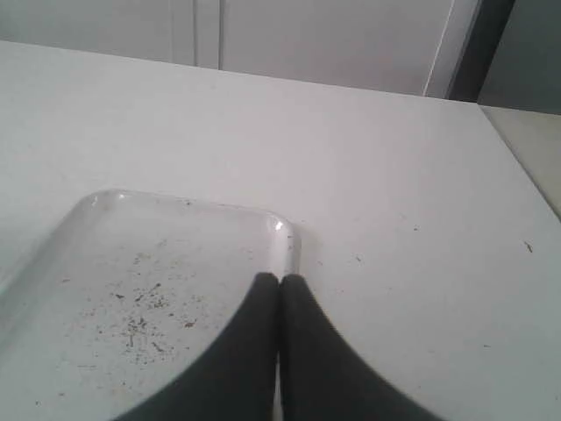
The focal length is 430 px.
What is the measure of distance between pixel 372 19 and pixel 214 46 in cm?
33.9

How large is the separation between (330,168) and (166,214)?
192 mm

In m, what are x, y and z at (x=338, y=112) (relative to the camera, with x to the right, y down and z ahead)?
(0.084, -0.112, 0.614)

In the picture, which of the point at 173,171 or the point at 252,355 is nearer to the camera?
the point at 252,355

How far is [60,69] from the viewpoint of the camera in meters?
0.642

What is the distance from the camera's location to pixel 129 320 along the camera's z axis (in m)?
0.297

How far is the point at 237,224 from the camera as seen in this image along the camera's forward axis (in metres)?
0.390

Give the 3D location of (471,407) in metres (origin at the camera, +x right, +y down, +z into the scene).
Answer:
(0.119, 0.134, 0.271)

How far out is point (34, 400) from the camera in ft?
0.811

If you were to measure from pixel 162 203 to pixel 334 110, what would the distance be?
1.036ft

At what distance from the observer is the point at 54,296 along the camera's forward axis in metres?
0.308

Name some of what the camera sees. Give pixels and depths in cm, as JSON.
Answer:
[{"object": "tray", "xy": [287, 248], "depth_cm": 36.6}]

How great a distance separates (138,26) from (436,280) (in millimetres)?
839

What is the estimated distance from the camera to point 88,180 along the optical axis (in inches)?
16.77

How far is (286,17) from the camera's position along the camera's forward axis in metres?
0.909

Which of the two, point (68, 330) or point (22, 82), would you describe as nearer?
point (68, 330)

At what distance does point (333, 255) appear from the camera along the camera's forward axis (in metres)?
0.371

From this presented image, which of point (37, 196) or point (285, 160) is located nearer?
point (37, 196)
